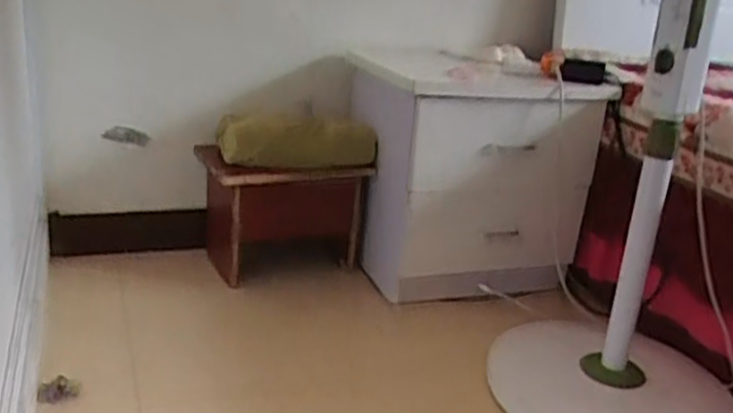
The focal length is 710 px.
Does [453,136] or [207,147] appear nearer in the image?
[453,136]

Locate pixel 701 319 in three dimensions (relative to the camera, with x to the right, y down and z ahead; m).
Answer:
(0.587, 0.198, 1.239)

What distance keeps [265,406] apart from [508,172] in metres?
0.66

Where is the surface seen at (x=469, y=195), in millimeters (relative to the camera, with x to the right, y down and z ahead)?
(208, -23, 1424)

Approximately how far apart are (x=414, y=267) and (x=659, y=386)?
1.685 feet

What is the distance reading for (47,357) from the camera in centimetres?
113.9

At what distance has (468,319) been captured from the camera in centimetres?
137.7

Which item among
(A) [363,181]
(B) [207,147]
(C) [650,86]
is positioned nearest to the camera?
(C) [650,86]

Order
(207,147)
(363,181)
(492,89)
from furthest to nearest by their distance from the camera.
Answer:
(207,147) > (363,181) > (492,89)

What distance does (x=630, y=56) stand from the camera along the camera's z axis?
1.77 metres

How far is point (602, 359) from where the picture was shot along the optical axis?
1222 mm

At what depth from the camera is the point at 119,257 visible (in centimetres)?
160.5

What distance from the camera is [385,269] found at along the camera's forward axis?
1.69 meters

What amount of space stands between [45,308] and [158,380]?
24.5 cm

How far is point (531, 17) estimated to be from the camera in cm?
170.9

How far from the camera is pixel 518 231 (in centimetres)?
151.1

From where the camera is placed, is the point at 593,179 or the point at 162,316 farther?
the point at 593,179

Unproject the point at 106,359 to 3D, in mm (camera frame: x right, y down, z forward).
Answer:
(-438, 258, 1192)

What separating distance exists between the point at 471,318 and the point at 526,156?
34.4 cm

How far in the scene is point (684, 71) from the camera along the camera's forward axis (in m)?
1.00

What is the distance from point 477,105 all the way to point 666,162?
1.223 ft

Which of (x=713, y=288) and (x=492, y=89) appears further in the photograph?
(x=492, y=89)

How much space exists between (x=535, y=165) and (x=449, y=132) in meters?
0.24
